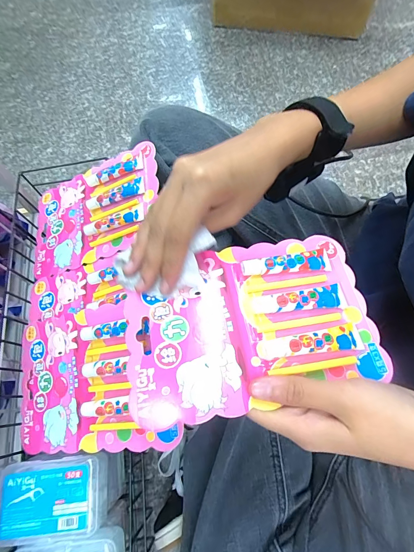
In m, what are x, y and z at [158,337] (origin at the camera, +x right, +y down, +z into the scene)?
(-0.036, 0.046, 0.230)

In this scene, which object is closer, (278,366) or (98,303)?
(278,366)

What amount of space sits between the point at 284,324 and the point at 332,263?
72 millimetres

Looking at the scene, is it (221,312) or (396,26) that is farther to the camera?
(396,26)

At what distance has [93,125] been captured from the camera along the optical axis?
0.72m

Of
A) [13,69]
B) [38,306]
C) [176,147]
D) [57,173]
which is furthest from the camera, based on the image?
[13,69]

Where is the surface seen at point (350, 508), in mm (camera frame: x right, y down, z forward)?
(141, 228, 306)

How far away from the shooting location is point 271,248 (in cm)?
26.9

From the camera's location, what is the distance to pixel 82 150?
2.276 ft

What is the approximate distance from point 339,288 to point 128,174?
25.3 centimetres

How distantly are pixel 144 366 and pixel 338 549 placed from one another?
25.2 centimetres

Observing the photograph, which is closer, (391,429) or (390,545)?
(391,429)

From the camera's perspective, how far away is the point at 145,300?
9.57 inches

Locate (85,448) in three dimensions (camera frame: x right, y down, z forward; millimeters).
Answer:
(-108, 154, 279)

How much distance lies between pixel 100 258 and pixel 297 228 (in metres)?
0.26

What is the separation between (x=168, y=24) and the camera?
0.82 m

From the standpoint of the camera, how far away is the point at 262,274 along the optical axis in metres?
0.25

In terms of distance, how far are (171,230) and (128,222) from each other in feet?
0.41

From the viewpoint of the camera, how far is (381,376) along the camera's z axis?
8.66 inches

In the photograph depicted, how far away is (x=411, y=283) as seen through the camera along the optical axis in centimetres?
26.9

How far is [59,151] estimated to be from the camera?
69.5 cm

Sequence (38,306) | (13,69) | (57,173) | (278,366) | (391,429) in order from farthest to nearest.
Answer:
(13,69), (57,173), (38,306), (278,366), (391,429)

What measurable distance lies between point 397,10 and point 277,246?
97.8cm
